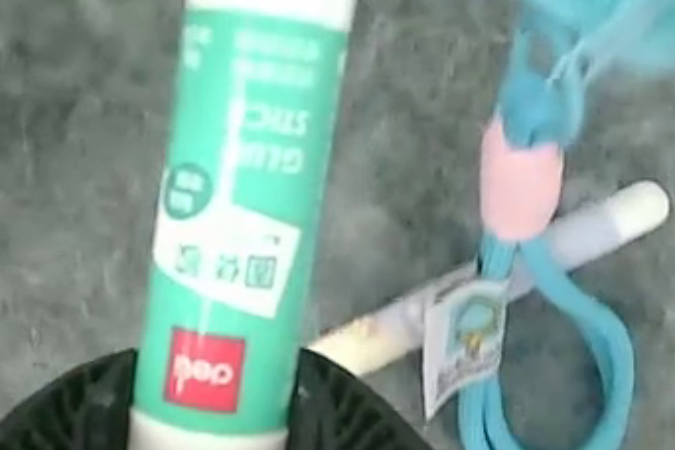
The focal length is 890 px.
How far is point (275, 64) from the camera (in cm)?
11.0
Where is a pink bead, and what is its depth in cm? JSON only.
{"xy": [525, 184], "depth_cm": 18.9}
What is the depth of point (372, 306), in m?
0.223
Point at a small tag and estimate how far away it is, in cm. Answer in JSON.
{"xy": [464, 334], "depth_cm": 21.9}
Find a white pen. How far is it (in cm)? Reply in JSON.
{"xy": [581, 237], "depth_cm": 21.7}
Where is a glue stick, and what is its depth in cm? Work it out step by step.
Pixel: (243, 220)
Endpoints: (154, 240), (312, 262)
Apparent size = √((312 − 154)² + (262 − 240)²) = 160 px
Real size ≈ 2.1 cm
Distance = focal length × real size ÷ apparent size = 890 × 2.1 ÷ 160 = 11.7 cm
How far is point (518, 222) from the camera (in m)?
0.198
